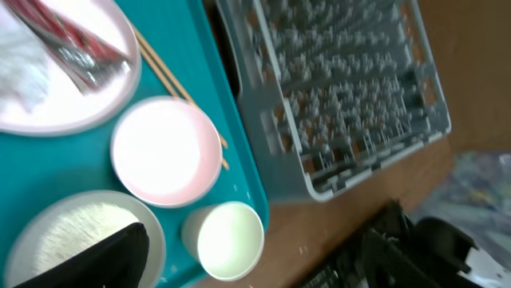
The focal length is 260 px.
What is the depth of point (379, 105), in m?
0.57
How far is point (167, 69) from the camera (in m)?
0.34
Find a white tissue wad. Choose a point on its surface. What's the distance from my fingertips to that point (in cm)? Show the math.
Where the fingertips would meet: pixel (253, 236), depth: about 9.5 cm
White tissue wad: pixel (24, 56), depth: about 26.3 cm
Ahead = object depth - fingertip depth = 26.3 - 9.5 = 16.8 cm
Right of the fingertips: about -23.7 cm
Down from the fingertips: about -12.4 cm
Straight-line distance = sqrt(ahead^2 + right^2 + down^2) = sqrt(16.8^2 + (-23.7)^2 + (-12.4)^2) = 31.6 cm
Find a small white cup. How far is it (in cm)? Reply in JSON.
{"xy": [222, 231], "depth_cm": 32.2}
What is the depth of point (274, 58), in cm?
32.6
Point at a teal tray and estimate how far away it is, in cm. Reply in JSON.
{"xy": [57, 167], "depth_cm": 26.7}
